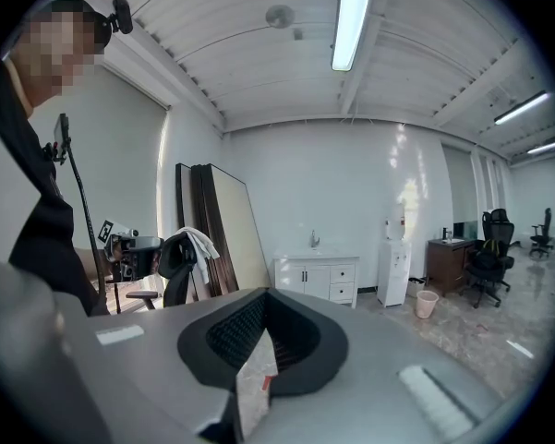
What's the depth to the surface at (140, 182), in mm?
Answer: around 950 millimeters
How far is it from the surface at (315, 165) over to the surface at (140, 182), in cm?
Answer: around 219.5 centimeters
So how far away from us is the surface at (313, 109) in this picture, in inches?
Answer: around 70.3 inches
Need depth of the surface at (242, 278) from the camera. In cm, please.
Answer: around 133.3 centimeters
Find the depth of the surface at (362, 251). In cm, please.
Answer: around 193.9 centimeters
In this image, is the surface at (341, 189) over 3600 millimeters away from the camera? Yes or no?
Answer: no
